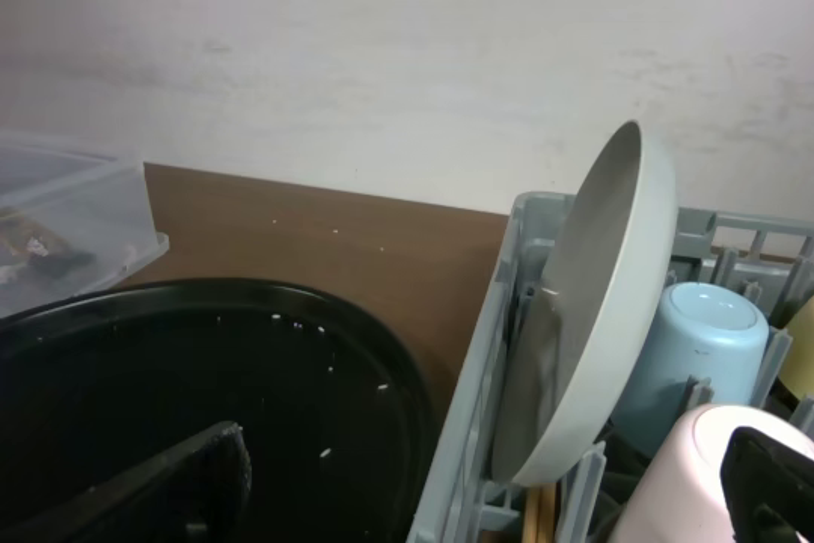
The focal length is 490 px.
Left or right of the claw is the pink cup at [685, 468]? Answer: Pretty sure it's right.
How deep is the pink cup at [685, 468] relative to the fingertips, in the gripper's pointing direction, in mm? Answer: 61 millimeters from the fingertips.
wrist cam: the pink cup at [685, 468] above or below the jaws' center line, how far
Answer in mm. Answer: Just 70 millimeters down.
